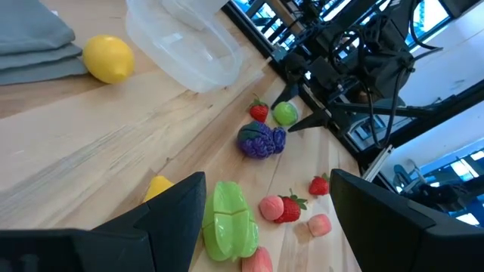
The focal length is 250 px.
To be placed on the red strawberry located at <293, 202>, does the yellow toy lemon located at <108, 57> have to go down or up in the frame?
down
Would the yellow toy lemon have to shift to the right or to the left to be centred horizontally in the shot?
right
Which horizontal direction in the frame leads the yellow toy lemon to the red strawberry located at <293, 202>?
right
